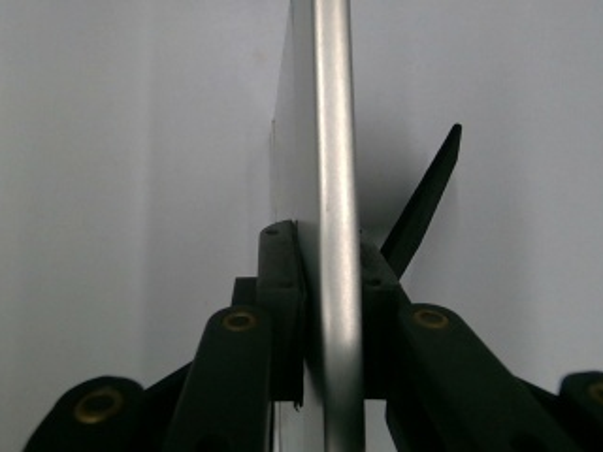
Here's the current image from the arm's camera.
Q1. The bright metal strip seen at x=328, y=113 from pixel x=102, y=187, distance, in mm? Answer in JSON.
A1. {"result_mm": 181}

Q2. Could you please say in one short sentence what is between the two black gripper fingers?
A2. A thin panel with a shiny silver edge is between the fingers.

Q3. How far is pixel x=473, y=132 from where the picture was taken, in mm? Answer in JSON.
A3. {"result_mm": 229}

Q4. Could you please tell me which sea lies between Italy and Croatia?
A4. The Adriatic Sea

Q5. What distance separates pixel x=206, y=309 from pixel x=473, y=132, in mm? Answer in JSON.
A5. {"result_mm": 173}

Q6. Which sits further from the lens, pixel x=456, y=172 or the bright metal strip seen at x=328, y=113? Answer in JSON.
A6. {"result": "pixel x=456, y=172"}

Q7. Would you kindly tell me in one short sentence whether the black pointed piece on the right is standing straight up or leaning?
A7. It is leaning to the right.

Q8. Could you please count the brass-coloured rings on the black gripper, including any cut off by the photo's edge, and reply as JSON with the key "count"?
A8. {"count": 4}

